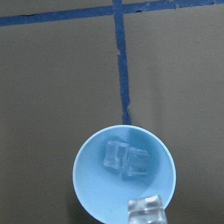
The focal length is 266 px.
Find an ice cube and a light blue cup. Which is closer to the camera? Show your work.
Ice cube: at (147, 219), depth: about 15.1 cm
Light blue cup: at (92, 193), depth: about 22.1 cm
Compare the depths: 15.1 < 22.1
Closer to the camera: ice cube
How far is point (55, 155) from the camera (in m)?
0.284
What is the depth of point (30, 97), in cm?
28.4
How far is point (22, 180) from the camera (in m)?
0.287
